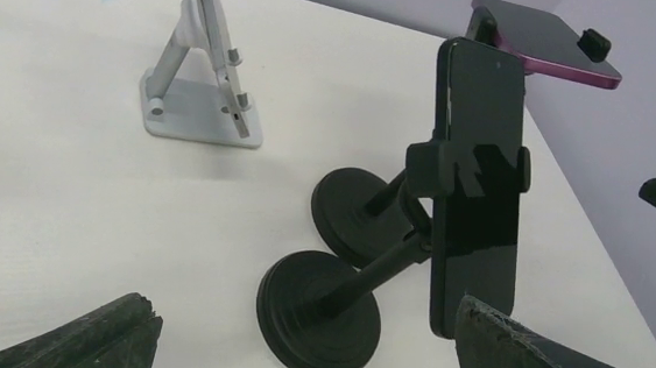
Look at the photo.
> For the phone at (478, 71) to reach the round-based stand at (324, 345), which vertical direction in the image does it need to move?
Down
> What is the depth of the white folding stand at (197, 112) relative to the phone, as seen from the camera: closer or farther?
Farther
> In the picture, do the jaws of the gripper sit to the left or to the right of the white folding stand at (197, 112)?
Right
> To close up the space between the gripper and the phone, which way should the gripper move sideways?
Right
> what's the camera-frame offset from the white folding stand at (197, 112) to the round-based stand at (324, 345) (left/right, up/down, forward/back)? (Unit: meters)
Right 0.114m; down 0.199m; back 0.052m
